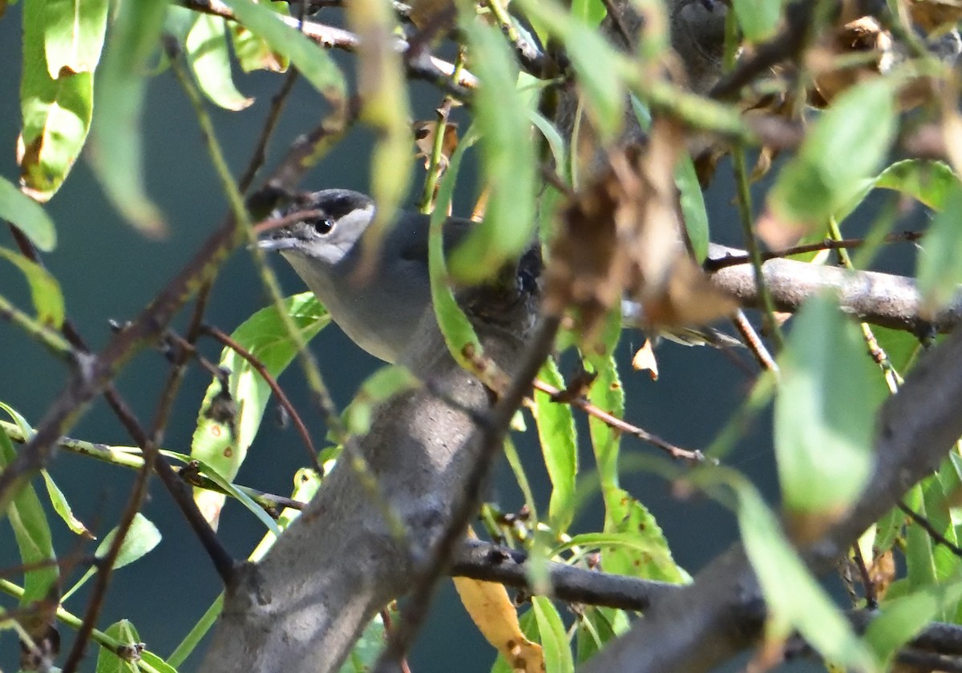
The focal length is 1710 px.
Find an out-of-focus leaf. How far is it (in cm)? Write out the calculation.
Location: (499, 162)
Edge pixels: (491, 277), (499, 30)
Apparent size = sqrt((499 - 491)^2 + (277 - 30)^2) = 247 px
Actual size: about 6.0 cm
Depth = focal length * actual size / apparent size = 1710 * 6.0 / 247 = 41.5 cm
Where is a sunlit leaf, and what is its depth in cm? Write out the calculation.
Location: (824, 413)
Edge pixels: (814, 533), (828, 297)
Apparent size = sqrt((828 - 814)^2 + (533 - 297)^2) = 236 px
Actual size: about 5.6 cm
Depth = focal length * actual size / apparent size = 1710 * 5.6 / 236 = 40.6 cm
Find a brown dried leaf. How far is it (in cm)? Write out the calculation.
Location: (631, 245)
Edge pixels: (588, 343), (658, 120)
Apparent size = sqrt((658 - 588)^2 + (343 - 120)^2) = 234 px
Actual size: about 5.9 cm
Depth = focal length * actual size / apparent size = 1710 * 5.9 / 234 = 43.1 cm
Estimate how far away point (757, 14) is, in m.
0.51
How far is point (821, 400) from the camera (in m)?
0.41
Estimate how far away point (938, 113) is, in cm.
43.1
